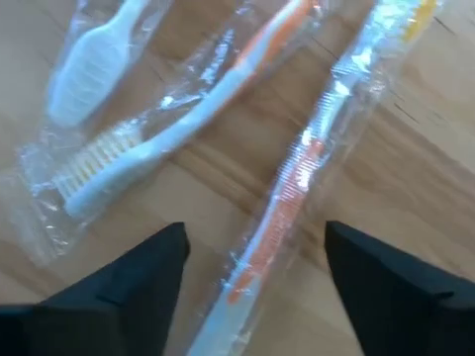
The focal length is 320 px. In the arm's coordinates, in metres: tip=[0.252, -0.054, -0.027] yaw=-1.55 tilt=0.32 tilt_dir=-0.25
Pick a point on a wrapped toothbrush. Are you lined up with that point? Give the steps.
Wrapped toothbrush: pixel (287, 203)
Going straight down, the gripper lands at: (259, 231)
Gap right in the image ≈ 0.006 m
Gap up in the image ≈ 0.012 m
Image right, in the arm's axes = (cos(yaw), sin(yaw)) = (cos(-1.55), sin(-1.55)) = (0.021, -1.000)
Image up, in the arm's axes = (-sin(yaw), cos(yaw)) = (1.000, 0.021)
Move = gap right · image right + gap up · image up = 0.006 · (0.021, -1.000) + 0.012 · (1.000, 0.021) = (0.012, -0.006) m
Target = tip + move = (0.252, -0.054) + (0.012, -0.006) = (0.264, -0.060) m
Distance to move = √(0.012² + (-0.006)²) = 0.013 m
Lined up (within 0.02 m)? 0.013 < 0.02, so yes
